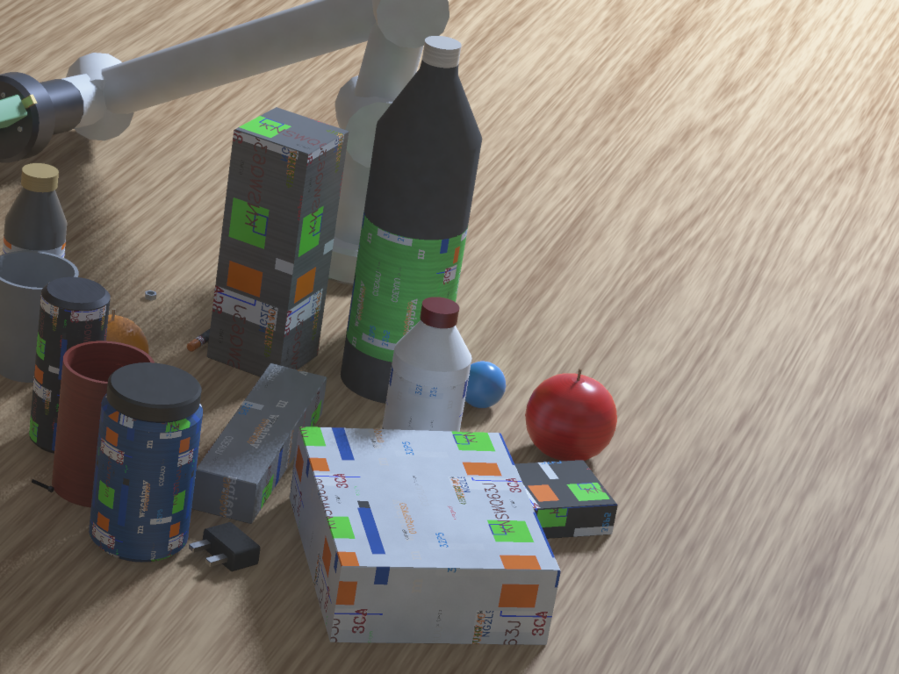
Question: Is the surface at (607, 199) more distant from the camera than 20 feet?
Answer: No

Question: please estimate depth for the bottle at (412, 215)
Answer: 7.2 feet

Question: How far does the box at (568, 498) sit from the bottle at (412, 215)?
Answer: 0.9 feet

Question: Camera distance of the surface at (481, 320)?
Answer: 8.0 feet

Question: the box at (568, 498) further than 3.6 feet from cam
Answer: Yes

Question: How far away does the surface at (451, 213) sit from the point where this was shot?
Answer: 7.2 feet

Question: Which of these is closer to the viewer: the surface at (762, 229) or the cup at (25, 307)?
Answer: The cup at (25, 307)

